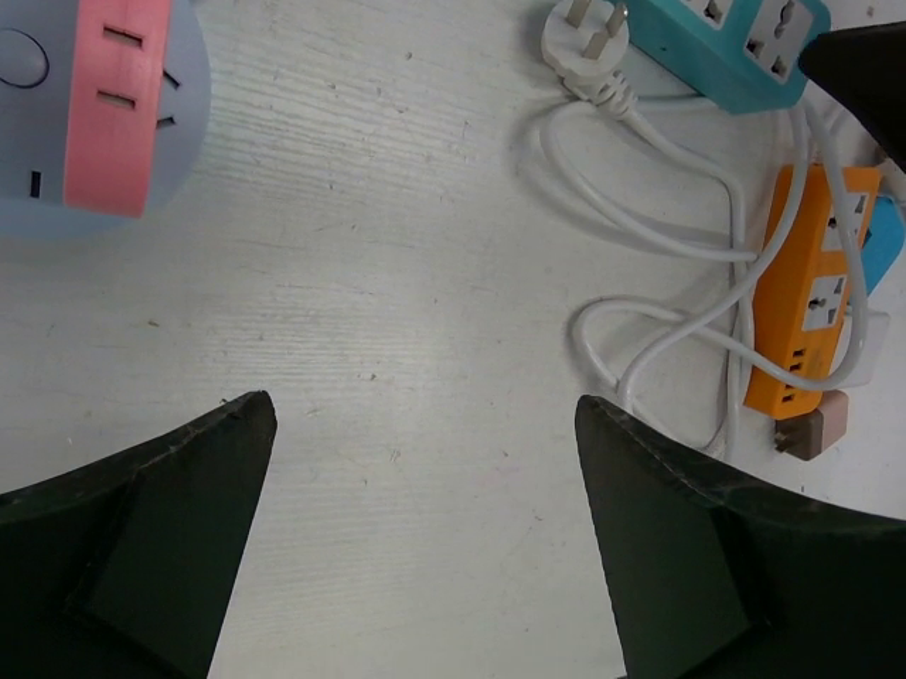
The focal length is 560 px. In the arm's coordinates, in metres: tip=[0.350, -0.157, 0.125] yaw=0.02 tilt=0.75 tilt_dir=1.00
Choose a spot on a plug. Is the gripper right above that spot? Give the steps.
Plug: at (586, 31)
Spot straight below the gripper: (318, 320)
Gap right in the image ≈ 0.109 m
Gap up in the image ≈ 0.118 m
Image right, in the arm's axes = (cos(yaw), sin(yaw)) = (cos(0.02), sin(0.02)) = (1.000, 0.020)
Image up, in the arm's axes = (-sin(yaw), cos(yaw)) = (-0.020, 1.000)
Move = gap right × image right + gap up × image up = 0.109 × (1.000, 0.020) + 0.118 × (-0.020, 1.000) = (0.107, 0.120) m
Target = tip + move = (0.350, -0.157) + (0.107, 0.120) = (0.457, -0.037) m
Length of the move = √(0.107² + 0.120²) = 0.161 m
Lined up (within 0.02 m)? 0.161 ≥ 0.02, so no
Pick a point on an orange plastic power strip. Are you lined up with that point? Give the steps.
Orange plastic power strip: at (803, 289)
Spot straight below the gripper: (318, 320)
Gap right in the image ≈ 0.281 m
Gap up in the image ≈ -0.003 m
Image right, in the arm's axes = (cos(yaw), sin(yaw)) = (cos(0.02), sin(0.02)) = (1.000, 0.020)
Image up, in the arm's axes = (-sin(yaw), cos(yaw)) = (-0.020, 1.000)
Move = gap right × image right + gap up × image up = 0.281 × (1.000, 0.020) + (-0.003) × (-0.020, 1.000) = (0.281, 0.003) m
Target = tip + move = (0.350, -0.157) + (0.281, 0.003) = (0.631, -0.154) m
Length of the move = √(0.281² + 0.003²) = 0.281 m
Lined up (within 0.02 m)? 0.281 ≥ 0.02, so no
